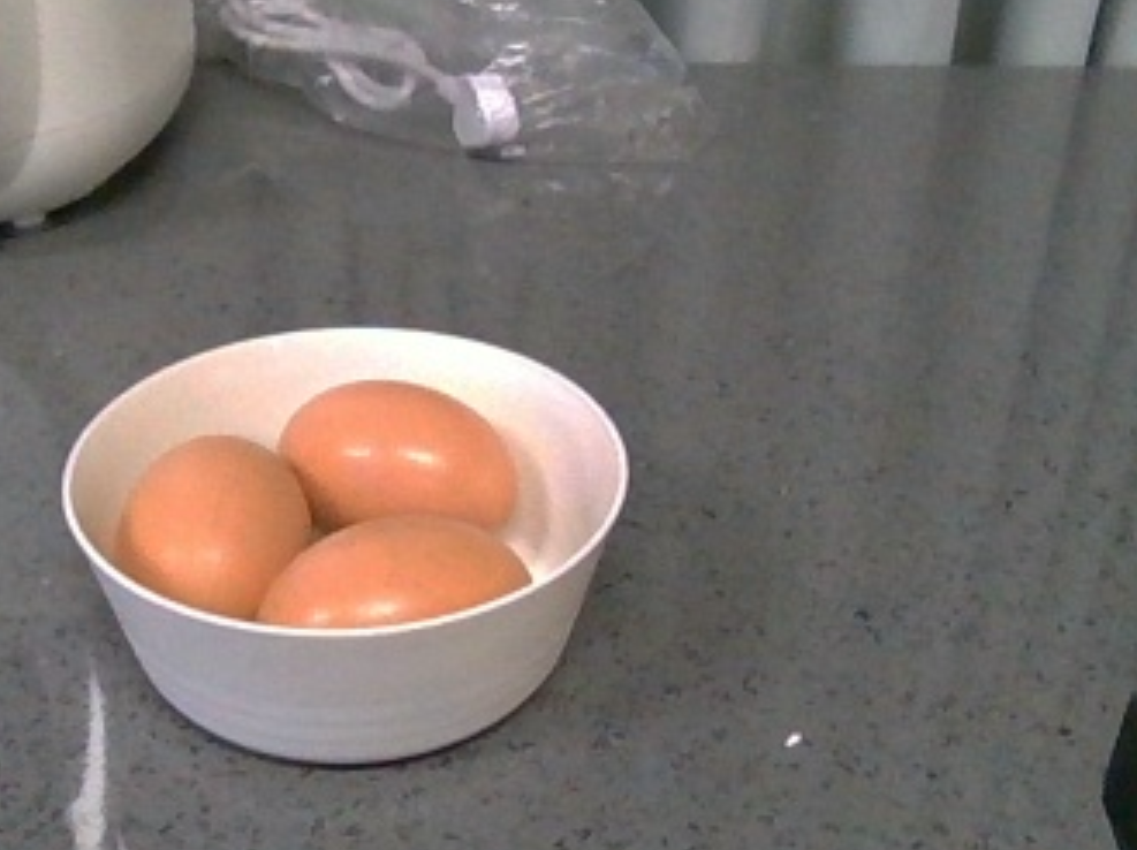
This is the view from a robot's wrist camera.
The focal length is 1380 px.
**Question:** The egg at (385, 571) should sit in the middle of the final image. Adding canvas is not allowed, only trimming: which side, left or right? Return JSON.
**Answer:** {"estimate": "right"}

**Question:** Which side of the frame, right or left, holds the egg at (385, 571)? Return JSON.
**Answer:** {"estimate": "left"}

